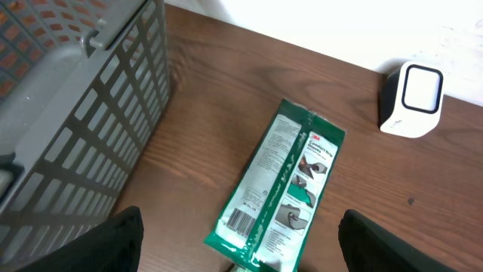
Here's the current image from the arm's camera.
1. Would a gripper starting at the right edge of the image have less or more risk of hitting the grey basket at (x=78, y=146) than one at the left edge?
less
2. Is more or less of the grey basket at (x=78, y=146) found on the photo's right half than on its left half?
less
